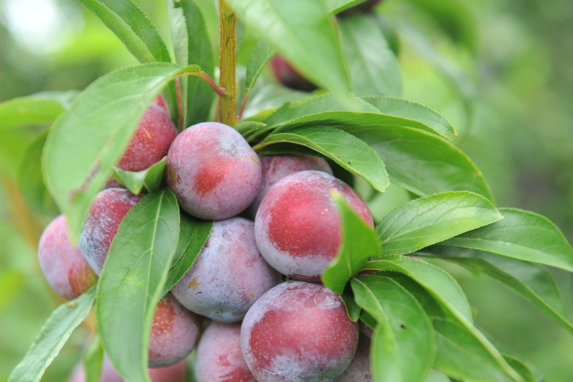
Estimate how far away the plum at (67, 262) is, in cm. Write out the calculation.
Edge pixels: (44, 228), (80, 294)
Real size ≈ 3.0 cm
Size in the image = sqrt((80 - 44)^2 + (294 - 228)^2) = 75 px
Focal length ≈ 1150 px
Distance = focal length * real size / size in the image = 1150 * 3.0 / 75 = 46.0 cm
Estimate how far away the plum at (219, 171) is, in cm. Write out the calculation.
Edge pixels: (213, 121), (213, 220)
Real size ≈ 3.6 cm
Size in the image = 220 - 121 = 99 px
Distance = focal length * real size / size in the image = 1150 * 3.6 / 99 = 41.8 cm
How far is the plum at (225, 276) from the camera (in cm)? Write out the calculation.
Edge pixels: (252, 221), (194, 312)
Real size ≈ 4.0 cm
Size in the image = sqrt((252 - 194)^2 + (312 - 221)^2) = 108 px
Distance = focal length * real size / size in the image = 1150 * 4.0 / 108 = 42.6 cm
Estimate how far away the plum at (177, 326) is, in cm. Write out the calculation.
Edge pixels: (170, 293), (161, 367)
Real size ≈ 2.9 cm
Size in the image = sqrt((170 - 161)^2 + (367 - 293)^2) = 75 px
Distance = focal length * real size / size in the image = 1150 * 2.9 / 75 = 44.5 cm
